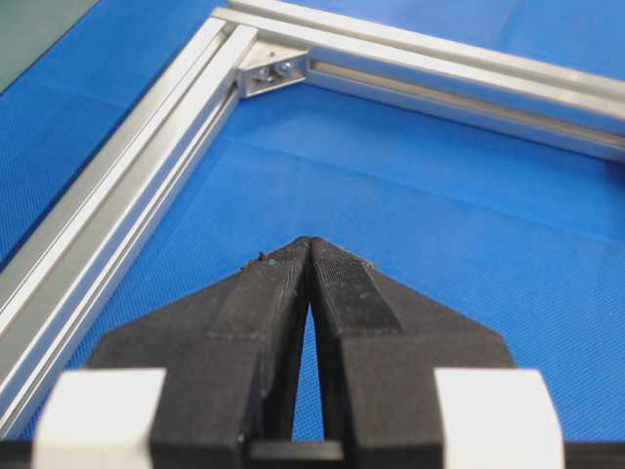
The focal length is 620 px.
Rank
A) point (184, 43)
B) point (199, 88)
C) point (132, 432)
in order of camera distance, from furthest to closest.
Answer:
point (184, 43) > point (199, 88) > point (132, 432)

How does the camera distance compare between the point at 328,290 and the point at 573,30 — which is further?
the point at 573,30

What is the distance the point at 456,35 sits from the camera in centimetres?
38.2

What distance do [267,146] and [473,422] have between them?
26.1 centimetres

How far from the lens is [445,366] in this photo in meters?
0.07

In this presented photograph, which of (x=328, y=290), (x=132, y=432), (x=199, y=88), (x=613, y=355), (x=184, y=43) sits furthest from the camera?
(x=184, y=43)

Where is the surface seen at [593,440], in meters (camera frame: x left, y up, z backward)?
(-0.107, -0.077, -0.226)

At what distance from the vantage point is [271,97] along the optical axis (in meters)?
0.34

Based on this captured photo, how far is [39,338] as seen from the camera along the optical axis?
0.694ft

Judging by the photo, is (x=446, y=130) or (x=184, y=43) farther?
(x=184, y=43)

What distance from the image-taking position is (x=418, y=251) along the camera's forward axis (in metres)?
0.28

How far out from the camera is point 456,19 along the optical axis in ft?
1.29

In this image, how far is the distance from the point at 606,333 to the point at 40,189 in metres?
0.26

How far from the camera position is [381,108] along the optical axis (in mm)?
334

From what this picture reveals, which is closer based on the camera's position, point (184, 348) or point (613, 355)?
point (184, 348)

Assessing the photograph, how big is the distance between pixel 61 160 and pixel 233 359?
0.26 meters

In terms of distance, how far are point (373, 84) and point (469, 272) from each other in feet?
0.38

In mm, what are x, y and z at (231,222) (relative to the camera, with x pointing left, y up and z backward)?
(31, 4, -281)

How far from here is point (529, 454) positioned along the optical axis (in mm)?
60

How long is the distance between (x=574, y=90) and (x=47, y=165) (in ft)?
0.86

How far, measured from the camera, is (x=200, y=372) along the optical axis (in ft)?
0.23

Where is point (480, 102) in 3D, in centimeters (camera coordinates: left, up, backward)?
(-9.3, 6.7, -32.2)

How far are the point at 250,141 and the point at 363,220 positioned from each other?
7.4 cm
